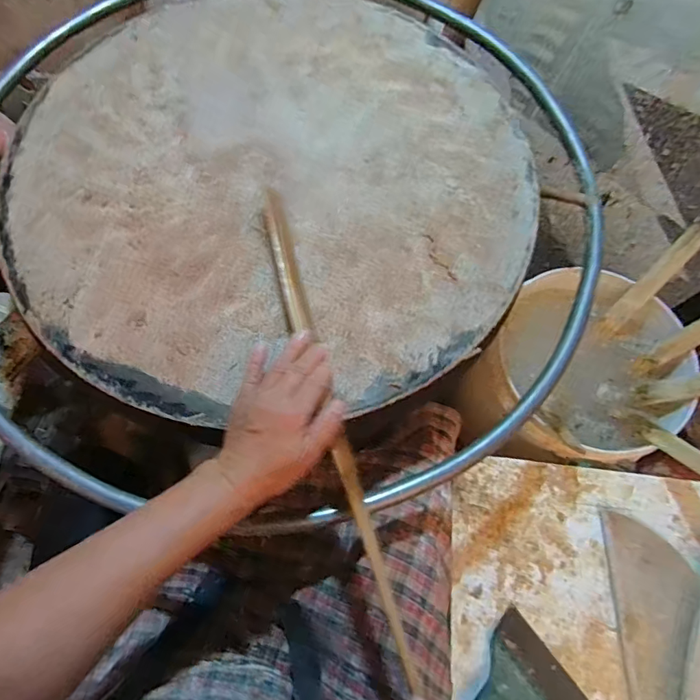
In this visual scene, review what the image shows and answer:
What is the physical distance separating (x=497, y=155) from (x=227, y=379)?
42.8cm

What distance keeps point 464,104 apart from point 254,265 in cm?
35.5

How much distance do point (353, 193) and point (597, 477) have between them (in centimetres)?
50.0

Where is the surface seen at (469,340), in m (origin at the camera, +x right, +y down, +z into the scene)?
(0.121, -0.010, 0.496)

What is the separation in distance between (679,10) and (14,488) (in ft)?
5.138

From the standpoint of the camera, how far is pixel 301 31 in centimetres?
64.2

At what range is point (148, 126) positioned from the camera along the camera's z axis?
556mm

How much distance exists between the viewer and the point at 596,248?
0.589 m

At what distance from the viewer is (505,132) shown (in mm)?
604

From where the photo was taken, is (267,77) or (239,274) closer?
(239,274)

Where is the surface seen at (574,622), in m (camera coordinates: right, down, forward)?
(0.268, 0.332, 0.589)

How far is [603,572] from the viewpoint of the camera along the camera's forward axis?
612mm

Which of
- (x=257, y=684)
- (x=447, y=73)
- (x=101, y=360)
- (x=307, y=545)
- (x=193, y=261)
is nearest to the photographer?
(x=257, y=684)

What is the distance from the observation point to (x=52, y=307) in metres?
0.463

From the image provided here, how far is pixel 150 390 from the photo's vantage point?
0.443m

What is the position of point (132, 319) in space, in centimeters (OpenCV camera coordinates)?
(-23.4, -3.3, 46.5)

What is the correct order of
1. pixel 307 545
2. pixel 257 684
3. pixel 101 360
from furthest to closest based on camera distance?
pixel 307 545, pixel 101 360, pixel 257 684

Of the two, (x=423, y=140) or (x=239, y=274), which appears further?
(x=423, y=140)

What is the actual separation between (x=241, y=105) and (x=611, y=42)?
0.576 meters

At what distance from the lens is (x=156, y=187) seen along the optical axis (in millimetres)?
525

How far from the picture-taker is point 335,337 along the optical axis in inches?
18.84

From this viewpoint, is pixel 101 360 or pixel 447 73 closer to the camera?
pixel 101 360

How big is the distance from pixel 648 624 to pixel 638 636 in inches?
0.73
